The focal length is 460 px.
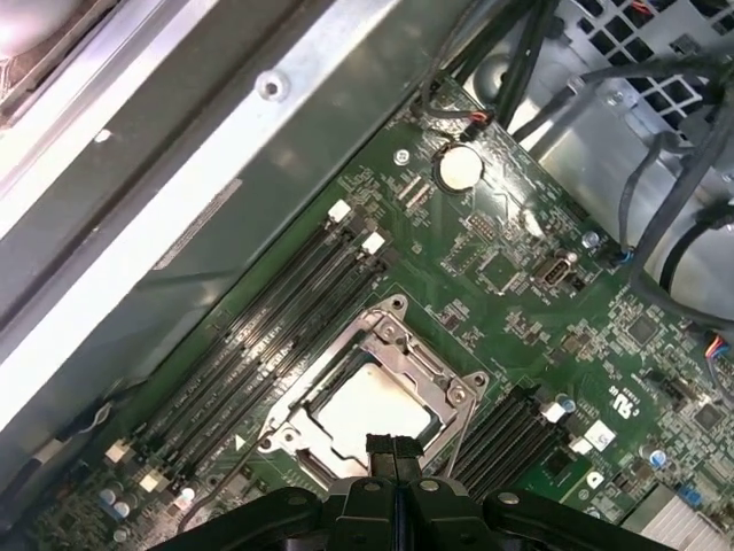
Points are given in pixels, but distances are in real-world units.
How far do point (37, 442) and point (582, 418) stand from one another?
0.787 feet

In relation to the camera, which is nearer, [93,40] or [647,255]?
[647,255]

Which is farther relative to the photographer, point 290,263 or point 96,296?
point 290,263

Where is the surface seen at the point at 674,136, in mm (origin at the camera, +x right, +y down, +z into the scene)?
(158, -75, 230)

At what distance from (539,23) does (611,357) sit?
171 mm

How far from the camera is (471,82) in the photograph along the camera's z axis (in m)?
0.23

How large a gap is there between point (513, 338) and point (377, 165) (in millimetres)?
108

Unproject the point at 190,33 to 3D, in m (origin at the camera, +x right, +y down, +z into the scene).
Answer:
(-0.026, -0.036, 0.066)

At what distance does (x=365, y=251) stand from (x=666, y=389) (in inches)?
6.53

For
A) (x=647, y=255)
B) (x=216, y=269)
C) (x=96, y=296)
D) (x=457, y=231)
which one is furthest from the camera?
(x=457, y=231)

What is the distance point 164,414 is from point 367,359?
4.04 inches

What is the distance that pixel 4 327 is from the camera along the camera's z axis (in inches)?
2.71

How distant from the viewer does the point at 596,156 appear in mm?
237

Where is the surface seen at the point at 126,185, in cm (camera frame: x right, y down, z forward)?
(-3.6, -1.4, 6.8)

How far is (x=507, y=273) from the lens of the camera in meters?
0.22

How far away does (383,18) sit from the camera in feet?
0.23

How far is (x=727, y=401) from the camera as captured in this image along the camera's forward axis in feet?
0.77

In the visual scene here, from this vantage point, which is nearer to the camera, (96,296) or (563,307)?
(96,296)

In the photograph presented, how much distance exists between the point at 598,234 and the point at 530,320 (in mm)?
55

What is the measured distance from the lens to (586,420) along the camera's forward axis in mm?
231

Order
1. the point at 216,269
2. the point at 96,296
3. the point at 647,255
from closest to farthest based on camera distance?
the point at 96,296, the point at 216,269, the point at 647,255

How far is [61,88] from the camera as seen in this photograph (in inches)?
9.19

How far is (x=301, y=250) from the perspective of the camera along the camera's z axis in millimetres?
216
